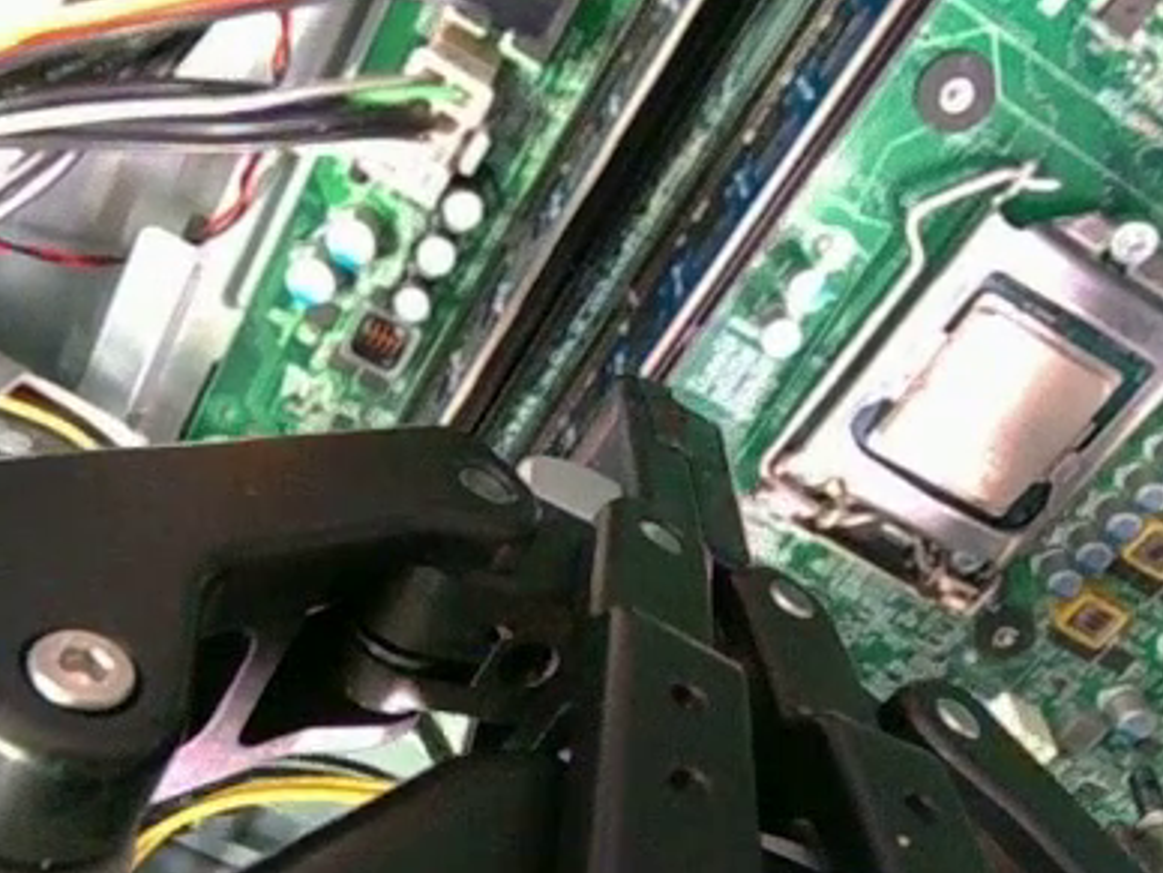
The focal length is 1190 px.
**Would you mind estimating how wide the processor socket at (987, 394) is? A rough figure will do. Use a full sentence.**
The estimated width of the processor socket at (987, 394) is 7cm.

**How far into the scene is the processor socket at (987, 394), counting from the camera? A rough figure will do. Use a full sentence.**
The distance between the lens and the processor socket at (987, 394) is 20cm.

